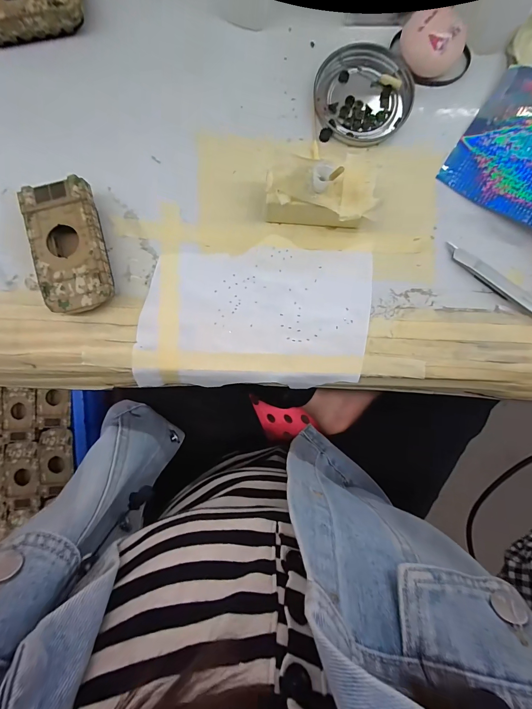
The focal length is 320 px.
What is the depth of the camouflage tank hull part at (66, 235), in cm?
24.7
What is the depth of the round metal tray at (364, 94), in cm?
26.0
